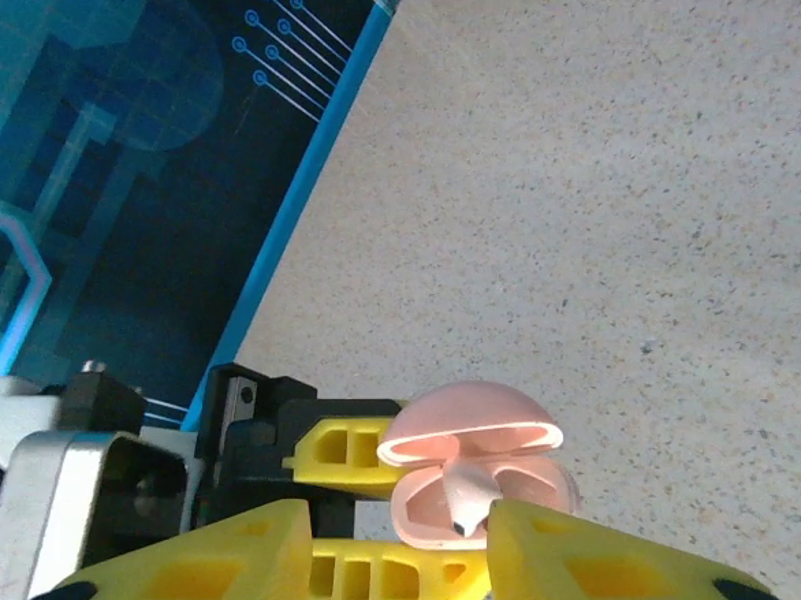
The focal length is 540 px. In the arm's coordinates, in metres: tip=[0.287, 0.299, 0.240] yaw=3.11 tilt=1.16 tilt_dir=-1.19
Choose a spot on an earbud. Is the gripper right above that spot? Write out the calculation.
Earbud: at (466, 500)
Going straight down, the gripper lands at: (738, 595)
Offset right in the image ≈ -0.011 m
Offset up in the image ≈ 0.013 m
Image right, in the arm's axes = (cos(yaw), sin(yaw)) = (cos(3.11), sin(3.11)) = (-1.000, 0.032)
Image up, in the arm's axes = (-sin(yaw), cos(yaw)) = (-0.032, -1.000)
Move = offset right × image right + offset up × image up = -0.011 × (-1.000, 0.032) + 0.013 × (-0.032, -1.000) = (0.011, -0.013) m
Target = tip + move = (0.287, 0.299) + (0.011, -0.013) = (0.298, 0.286) m
Length of the move = √(0.011² + (-0.013)²) = 0.017 m
Lined up (within 0.02 m)? 0.017 < 0.02, so yes
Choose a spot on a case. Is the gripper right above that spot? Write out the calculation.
Case: at (477, 472)
Going straight down, the gripper lands at: (738, 595)
Offset right in the image ≈ -0.010 m
Offset up in the image ≈ 0.020 m
Image right, in the arm's axes = (cos(yaw), sin(yaw)) = (cos(3.11), sin(3.11)) = (-1.000, 0.032)
Image up, in the arm's axes = (-sin(yaw), cos(yaw)) = (-0.032, -1.000)
Move = offset right × image right + offset up × image up = -0.010 × (-1.000, 0.032) + 0.020 × (-0.032, -1.000) = (0.009, -0.020) m
Target = tip + move = (0.287, 0.299) + (0.009, -0.020) = (0.296, 0.279) m
Length of the move = √(0.009² + (-0.020)²) = 0.022 m
Lined up (within 0.02 m)? 0.022 ≥ 0.02, so no
